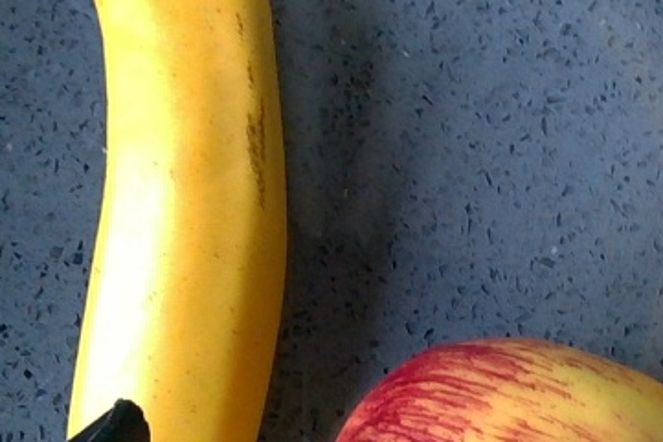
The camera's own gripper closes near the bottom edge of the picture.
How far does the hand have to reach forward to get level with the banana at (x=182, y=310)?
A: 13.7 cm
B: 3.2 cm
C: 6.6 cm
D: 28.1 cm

B

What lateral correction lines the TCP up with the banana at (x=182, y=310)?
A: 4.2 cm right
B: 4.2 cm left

B

